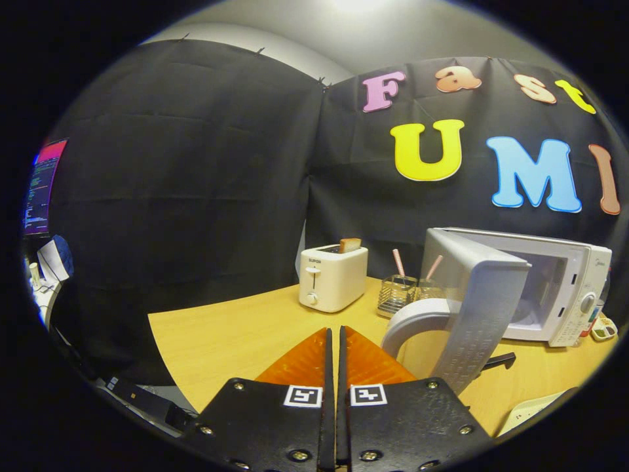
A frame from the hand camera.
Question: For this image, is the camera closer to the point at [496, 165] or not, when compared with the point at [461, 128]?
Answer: Yes.

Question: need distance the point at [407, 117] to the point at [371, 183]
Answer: Roughly 39.4 centimeters in a straight line.

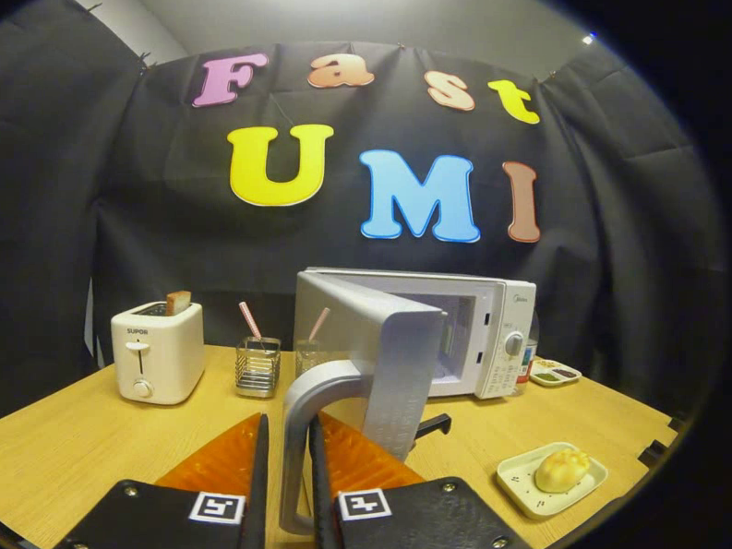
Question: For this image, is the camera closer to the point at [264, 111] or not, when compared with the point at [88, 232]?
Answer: No.

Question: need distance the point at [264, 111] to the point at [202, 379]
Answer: Roughly 89.6 centimeters in a straight line.

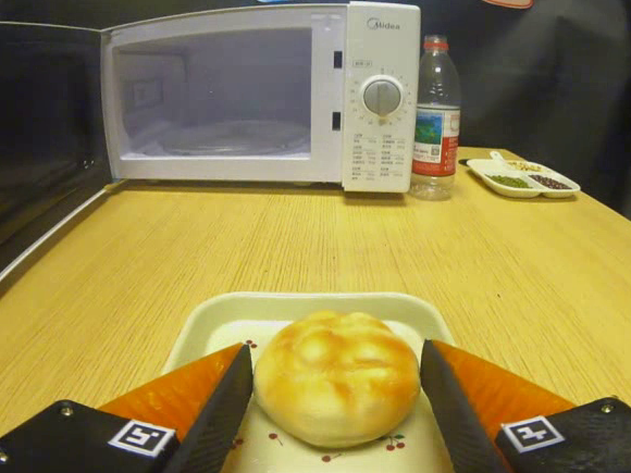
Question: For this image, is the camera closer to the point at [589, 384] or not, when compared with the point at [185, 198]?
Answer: Yes.

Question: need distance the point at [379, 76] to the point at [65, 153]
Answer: Roughly 37.0 centimeters in a straight line.

